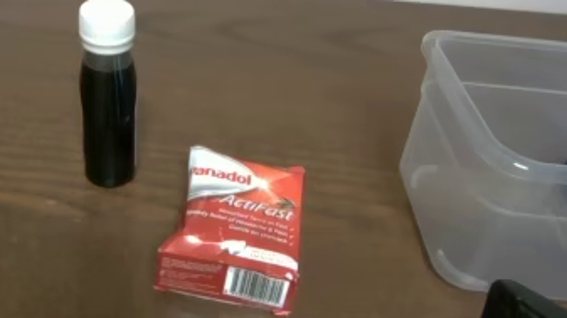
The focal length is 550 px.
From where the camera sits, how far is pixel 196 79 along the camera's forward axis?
1.447 feet

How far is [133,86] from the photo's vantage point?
29.9 cm

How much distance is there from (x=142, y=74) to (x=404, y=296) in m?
0.26

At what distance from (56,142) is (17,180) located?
43mm

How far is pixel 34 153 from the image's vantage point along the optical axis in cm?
34.2

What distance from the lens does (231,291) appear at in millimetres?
280

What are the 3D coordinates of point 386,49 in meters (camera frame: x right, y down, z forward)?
(0.097, -0.106, 0.536)

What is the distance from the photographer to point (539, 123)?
367 millimetres

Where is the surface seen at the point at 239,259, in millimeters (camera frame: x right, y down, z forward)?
(-22, 49, 270)

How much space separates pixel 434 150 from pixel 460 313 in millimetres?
89

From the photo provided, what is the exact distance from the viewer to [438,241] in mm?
325

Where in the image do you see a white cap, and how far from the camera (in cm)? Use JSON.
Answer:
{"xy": [108, 24], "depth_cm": 26.9}

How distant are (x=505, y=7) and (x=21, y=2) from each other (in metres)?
0.54

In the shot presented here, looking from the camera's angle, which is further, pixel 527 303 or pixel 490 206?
pixel 490 206

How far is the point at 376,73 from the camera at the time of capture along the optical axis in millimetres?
499

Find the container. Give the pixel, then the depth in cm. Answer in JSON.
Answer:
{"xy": [458, 202], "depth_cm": 30.1}

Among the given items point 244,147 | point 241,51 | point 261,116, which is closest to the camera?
point 244,147

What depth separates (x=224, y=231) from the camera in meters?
0.28

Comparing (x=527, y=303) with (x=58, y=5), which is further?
(x=58, y=5)

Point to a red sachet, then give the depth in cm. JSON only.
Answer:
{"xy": [233, 227], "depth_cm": 27.8}
